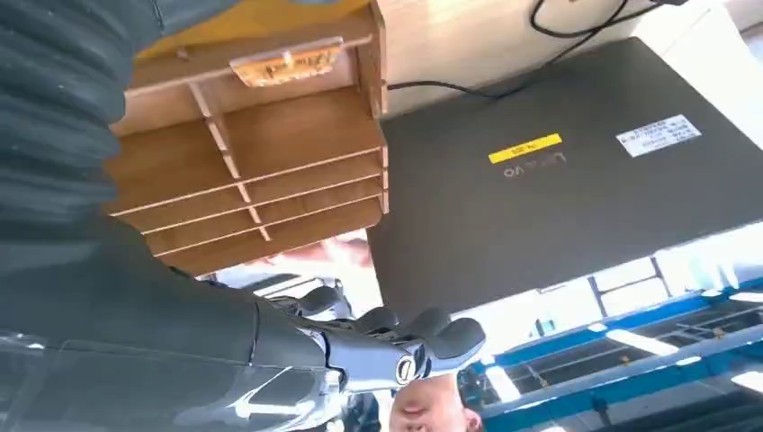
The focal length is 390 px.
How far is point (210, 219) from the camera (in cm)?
30.5
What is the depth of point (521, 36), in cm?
40.1
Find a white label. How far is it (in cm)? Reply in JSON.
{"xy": [661, 135], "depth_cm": 38.5}
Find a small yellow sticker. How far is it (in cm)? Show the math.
Location: (525, 148)
Edges: (490, 159), (560, 137)
Apparent size = √((560 - 490)² + (159 - 137)²) = 73 px
Actual size ≈ 7.7 cm
Distance from the camera = focal length × actual size / apparent size = 390 × 7.7 / 73 = 41.1 cm
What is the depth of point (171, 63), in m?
0.199
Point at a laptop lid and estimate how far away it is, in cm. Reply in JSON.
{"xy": [576, 172], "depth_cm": 38.8}
